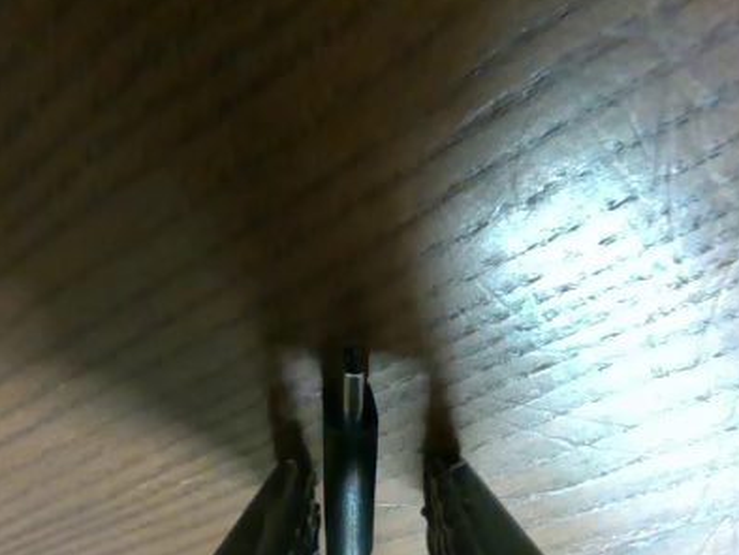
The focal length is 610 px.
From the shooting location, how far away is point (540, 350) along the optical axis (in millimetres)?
79

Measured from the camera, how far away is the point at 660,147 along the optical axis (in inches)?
2.49

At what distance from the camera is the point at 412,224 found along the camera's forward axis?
2.66 inches

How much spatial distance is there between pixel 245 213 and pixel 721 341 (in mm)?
62

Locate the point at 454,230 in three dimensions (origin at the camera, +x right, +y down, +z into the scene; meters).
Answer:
(0.009, -0.005, 0.068)

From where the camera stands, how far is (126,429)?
87mm

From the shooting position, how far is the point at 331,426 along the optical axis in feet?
0.269

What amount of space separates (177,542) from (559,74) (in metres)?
0.096

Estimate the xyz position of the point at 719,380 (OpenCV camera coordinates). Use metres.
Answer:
(0.048, 0.014, 0.084)

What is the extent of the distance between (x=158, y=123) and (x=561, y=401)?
6.3 centimetres

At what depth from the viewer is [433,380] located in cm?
8.2

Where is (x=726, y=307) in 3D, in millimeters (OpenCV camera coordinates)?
(44, 4, 76)

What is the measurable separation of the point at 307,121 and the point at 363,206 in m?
0.011

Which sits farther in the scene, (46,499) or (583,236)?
(46,499)

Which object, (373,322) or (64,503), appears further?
(64,503)

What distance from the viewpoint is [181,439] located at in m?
0.088

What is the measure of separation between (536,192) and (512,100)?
11 millimetres

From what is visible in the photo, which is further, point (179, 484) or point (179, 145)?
point (179, 484)

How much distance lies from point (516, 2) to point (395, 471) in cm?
6.7

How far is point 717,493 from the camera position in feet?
0.325

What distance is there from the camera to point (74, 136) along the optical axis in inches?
2.39
